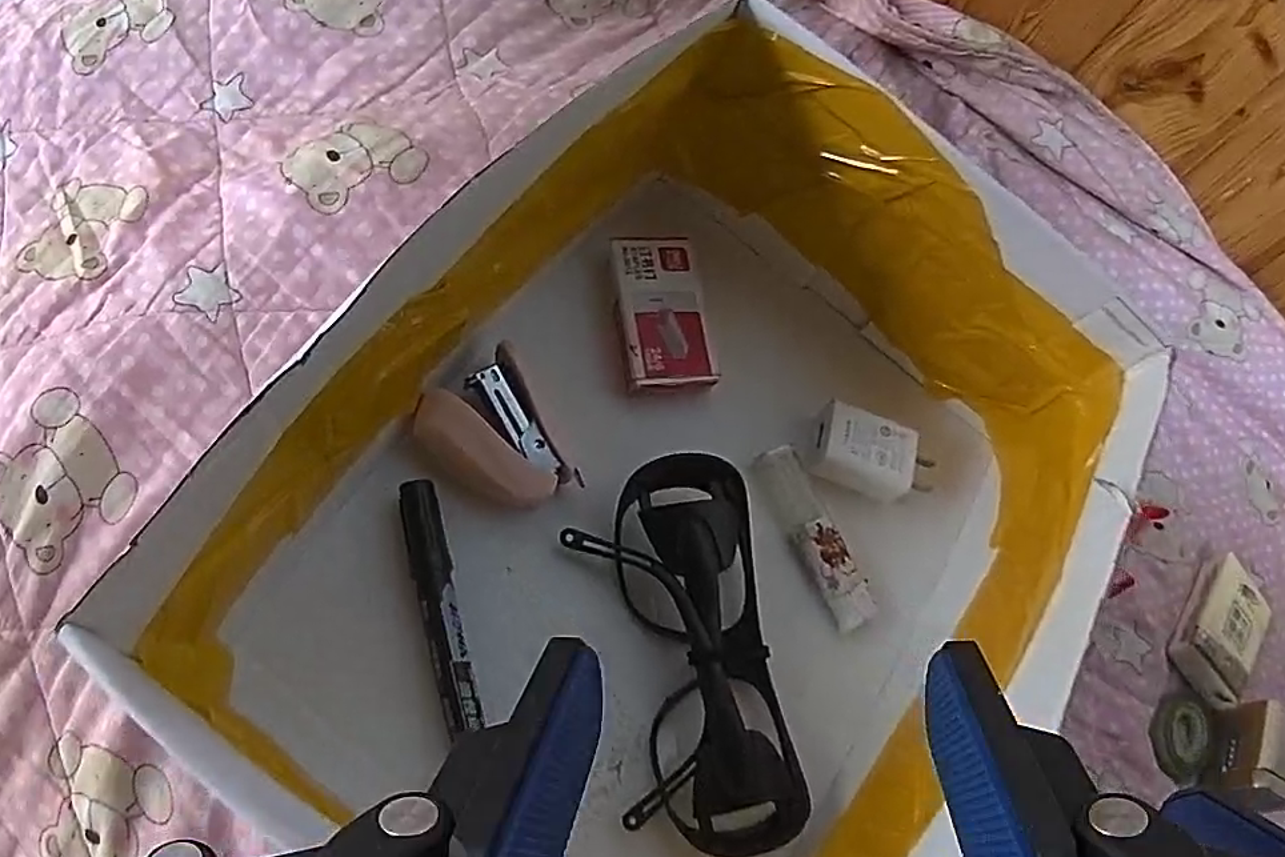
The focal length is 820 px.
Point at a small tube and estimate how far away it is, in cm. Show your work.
Location: (779, 477)
Endpoints: (766, 452), (863, 623)
Span in the image = sqrt((863 - 766)^2 + (623 - 452)^2) = 197 px
Real span: about 8.1 cm
Depth = focal length * real span / span in the image = 820 * 8.1 / 197 = 33.7 cm
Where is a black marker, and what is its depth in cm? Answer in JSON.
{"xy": [416, 501], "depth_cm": 27.3}
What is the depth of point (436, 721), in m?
0.257
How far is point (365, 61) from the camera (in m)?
0.335
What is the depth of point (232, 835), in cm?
21.5
